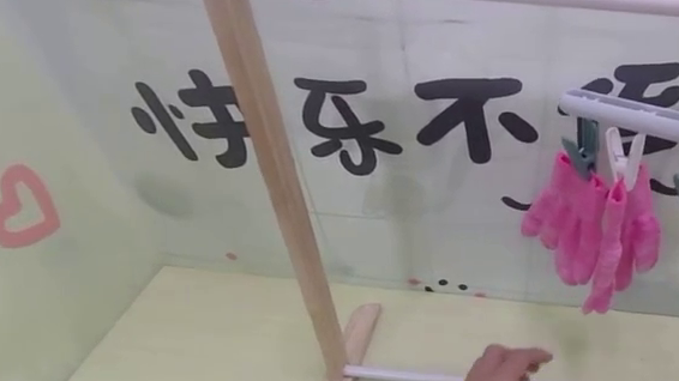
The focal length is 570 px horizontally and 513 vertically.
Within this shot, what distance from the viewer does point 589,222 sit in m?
0.482

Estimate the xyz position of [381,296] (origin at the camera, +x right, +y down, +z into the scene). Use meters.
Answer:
(0.048, 0.147, 0.736)

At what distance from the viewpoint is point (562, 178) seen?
505 mm

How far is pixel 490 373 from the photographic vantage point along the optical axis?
0.443 metres

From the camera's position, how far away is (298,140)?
1.997 feet

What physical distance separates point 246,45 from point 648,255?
0.378 metres

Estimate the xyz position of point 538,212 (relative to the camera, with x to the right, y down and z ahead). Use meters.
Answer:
(0.197, 0.021, 0.566)

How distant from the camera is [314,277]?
527 mm

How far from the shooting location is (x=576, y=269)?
1.723ft

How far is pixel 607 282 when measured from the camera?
0.477 m

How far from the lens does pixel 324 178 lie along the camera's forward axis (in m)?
0.630

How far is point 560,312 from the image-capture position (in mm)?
670

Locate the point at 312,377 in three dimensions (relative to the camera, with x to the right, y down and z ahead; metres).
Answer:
(-0.032, 0.221, 0.630)
